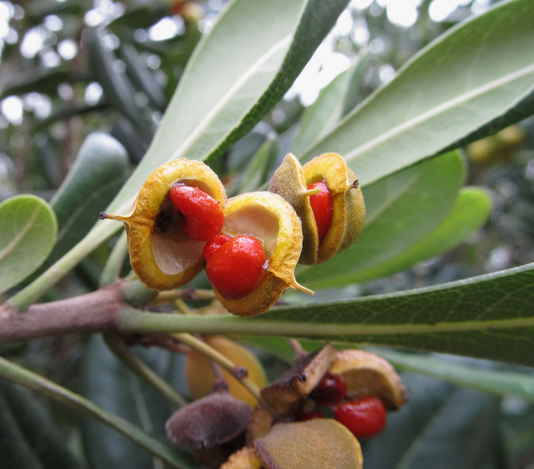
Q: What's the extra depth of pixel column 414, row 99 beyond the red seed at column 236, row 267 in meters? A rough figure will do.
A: 0.03 m
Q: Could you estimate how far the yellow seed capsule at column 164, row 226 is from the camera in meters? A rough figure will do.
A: 0.07 m
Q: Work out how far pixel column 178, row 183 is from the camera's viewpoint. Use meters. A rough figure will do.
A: 0.07 m
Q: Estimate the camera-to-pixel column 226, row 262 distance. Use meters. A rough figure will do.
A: 0.07 m
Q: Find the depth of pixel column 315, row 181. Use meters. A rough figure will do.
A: 0.08 m
